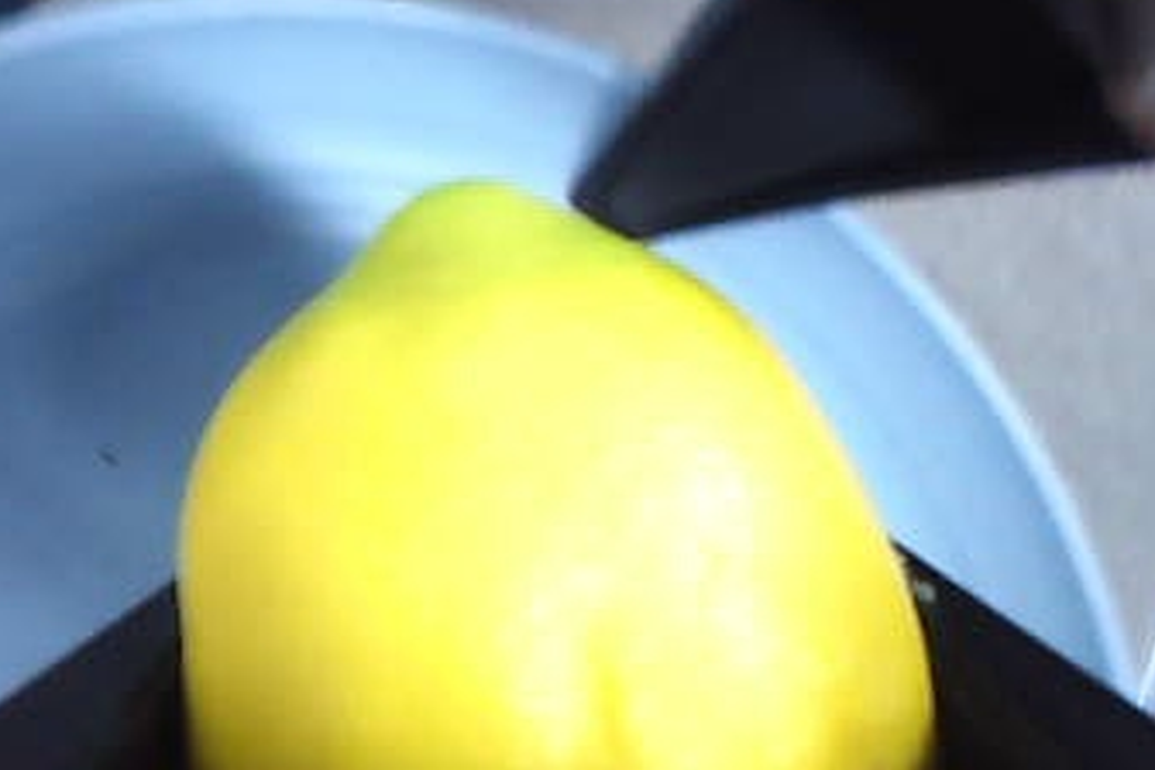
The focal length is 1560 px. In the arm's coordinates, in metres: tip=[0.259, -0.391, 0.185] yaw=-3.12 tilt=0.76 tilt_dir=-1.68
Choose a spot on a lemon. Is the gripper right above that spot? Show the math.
Lemon: at (555, 658)
Where the gripper would land: (558, 595)
Gap right in the picture ~ -0.005 m
Gap up in the picture ~ -0.012 m
Picture right, in the arm's axes = (cos(yaw), sin(yaw)) = (cos(-3.12), sin(-3.12)) = (-1.000, -0.022)
Picture up, in the arm's axes = (-sin(yaw), cos(yaw)) = (0.022, -1.000)
Move = gap right * picture right + gap up * picture up = -0.005 * (-1.000, -0.022) + (-0.012) * (0.022, -1.000) = (0.005, 0.012) m
New position = tip + move = (0.259, -0.391) + (0.005, 0.012) = (0.264, -0.379) m
Length of the move = sqrt(0.005**2 + 0.012**2) = 0.013 m
Lined up (within 0.02 m)? 0.013 < 0.02, so yes
